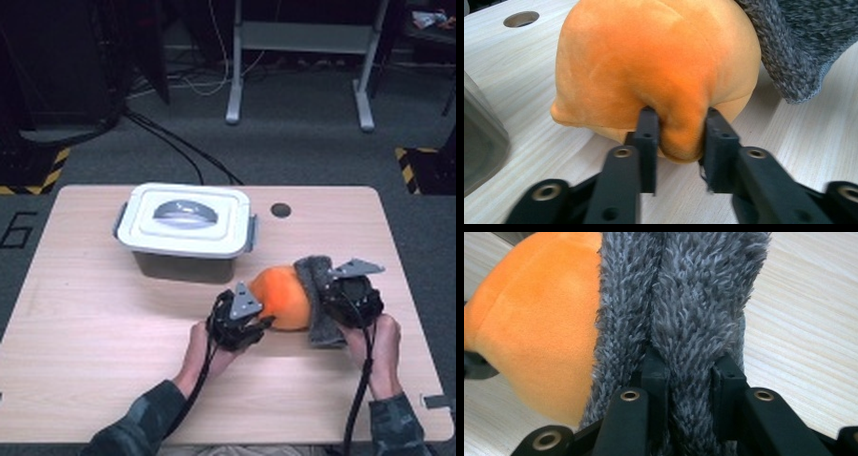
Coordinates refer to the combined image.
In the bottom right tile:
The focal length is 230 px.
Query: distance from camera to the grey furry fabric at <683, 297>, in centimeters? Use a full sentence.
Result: The grey furry fabric at <683, 297> sits 7.7 centimeters from the camera.
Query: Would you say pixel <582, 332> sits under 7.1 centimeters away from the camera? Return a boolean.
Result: false
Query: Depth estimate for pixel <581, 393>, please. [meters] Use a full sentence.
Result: The distance from the camera to pixel <581, 393> is 0.099 meters.
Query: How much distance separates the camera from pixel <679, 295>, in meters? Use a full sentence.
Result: Pixel <679, 295> sits 0.077 meters from the camera.
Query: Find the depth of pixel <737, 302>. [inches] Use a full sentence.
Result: From the viewpoint of this photo, pixel <737, 302> is 3.2 inches away.
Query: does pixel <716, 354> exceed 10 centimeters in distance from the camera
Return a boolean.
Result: false
